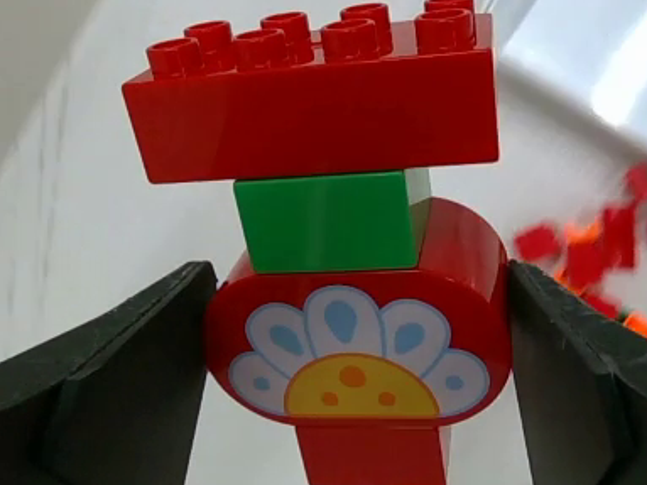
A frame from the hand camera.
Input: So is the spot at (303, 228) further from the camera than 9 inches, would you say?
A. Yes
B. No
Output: B. No
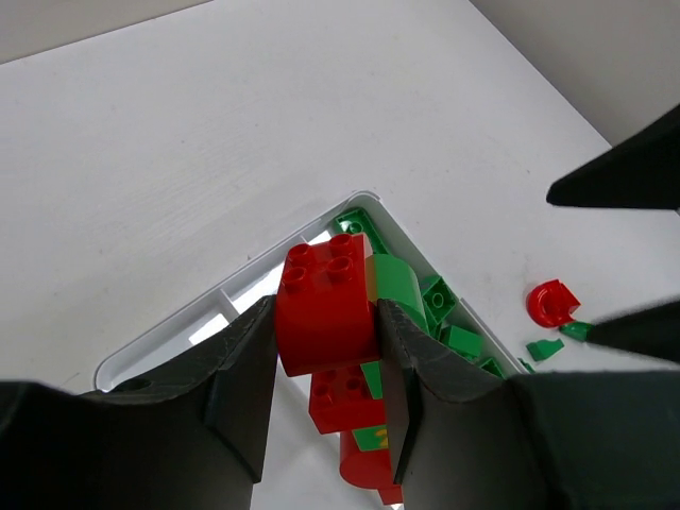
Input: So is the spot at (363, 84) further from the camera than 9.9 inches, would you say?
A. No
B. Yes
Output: B. Yes
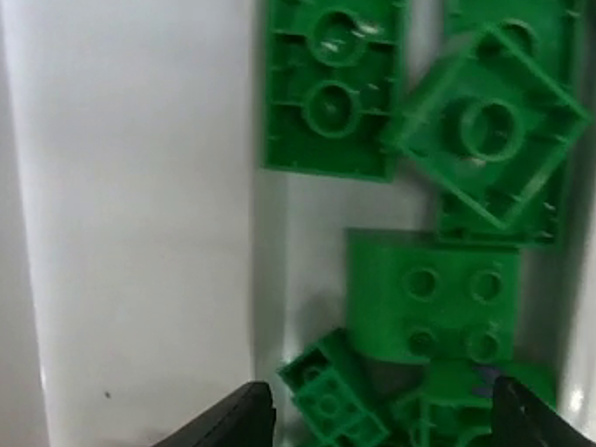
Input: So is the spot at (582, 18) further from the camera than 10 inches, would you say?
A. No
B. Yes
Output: A. No
